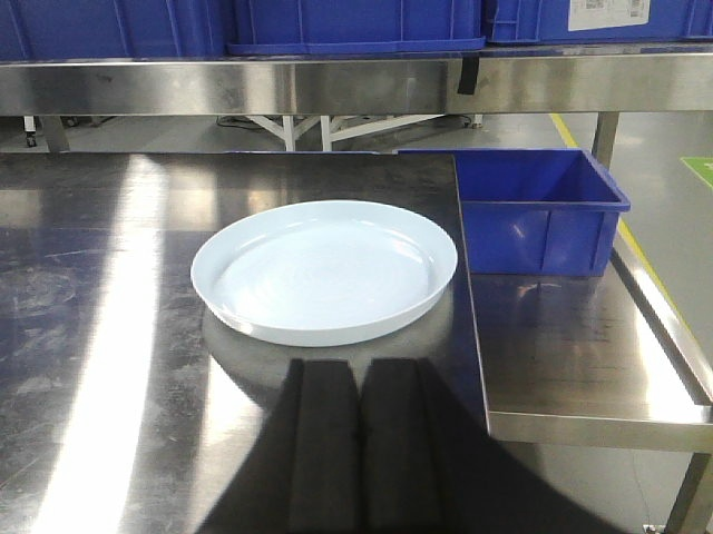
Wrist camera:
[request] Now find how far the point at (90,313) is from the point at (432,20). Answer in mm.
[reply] 562
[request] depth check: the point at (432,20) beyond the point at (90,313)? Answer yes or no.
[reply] Yes.
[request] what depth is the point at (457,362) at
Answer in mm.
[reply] 310
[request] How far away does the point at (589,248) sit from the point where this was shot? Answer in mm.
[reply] 1103
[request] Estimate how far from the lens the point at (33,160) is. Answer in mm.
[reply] 653
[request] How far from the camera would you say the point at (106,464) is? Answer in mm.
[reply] 256
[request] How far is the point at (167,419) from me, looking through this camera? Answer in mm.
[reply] 280
